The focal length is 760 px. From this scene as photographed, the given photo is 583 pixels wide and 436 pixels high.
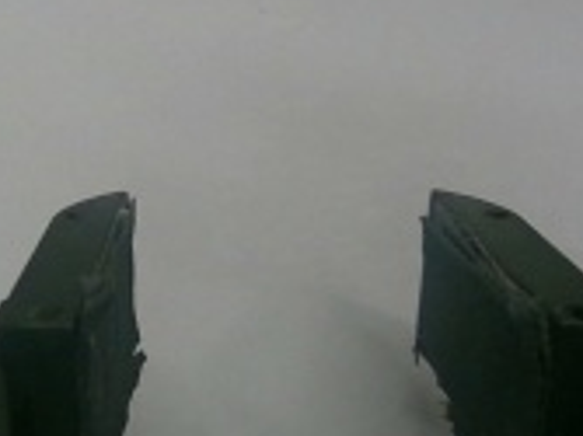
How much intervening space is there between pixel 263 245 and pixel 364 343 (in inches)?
0.99

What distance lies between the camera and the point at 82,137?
0.153 metres

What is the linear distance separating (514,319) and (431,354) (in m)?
0.023

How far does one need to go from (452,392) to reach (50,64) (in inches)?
4.68

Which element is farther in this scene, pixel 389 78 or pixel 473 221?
pixel 389 78

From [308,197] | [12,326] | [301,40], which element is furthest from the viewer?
[301,40]

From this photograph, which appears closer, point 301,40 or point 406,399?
point 406,399

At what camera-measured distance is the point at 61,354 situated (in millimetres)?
69

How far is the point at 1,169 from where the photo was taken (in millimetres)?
150

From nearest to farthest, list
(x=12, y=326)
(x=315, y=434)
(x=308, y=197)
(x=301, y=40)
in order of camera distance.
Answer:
1. (x=12, y=326)
2. (x=315, y=434)
3. (x=308, y=197)
4. (x=301, y=40)

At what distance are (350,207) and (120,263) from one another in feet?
0.196

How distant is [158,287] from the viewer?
0.433 ft

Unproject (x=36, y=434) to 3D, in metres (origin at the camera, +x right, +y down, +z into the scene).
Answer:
(-0.024, 0.020, 0.070)

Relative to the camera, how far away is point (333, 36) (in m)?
0.163

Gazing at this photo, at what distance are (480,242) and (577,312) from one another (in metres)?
0.015

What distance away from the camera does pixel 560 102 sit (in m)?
0.148

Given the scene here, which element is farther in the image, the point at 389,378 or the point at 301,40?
the point at 301,40

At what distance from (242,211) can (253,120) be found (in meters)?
0.022

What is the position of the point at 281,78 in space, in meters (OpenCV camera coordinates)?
(-0.003, -0.029, 0.157)

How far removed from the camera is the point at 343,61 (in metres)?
0.159

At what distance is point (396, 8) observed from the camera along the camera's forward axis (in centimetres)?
16.6

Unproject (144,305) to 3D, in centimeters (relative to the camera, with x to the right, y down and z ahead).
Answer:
(-2.6, 1.5, 13.0)

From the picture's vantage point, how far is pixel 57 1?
0.177 metres
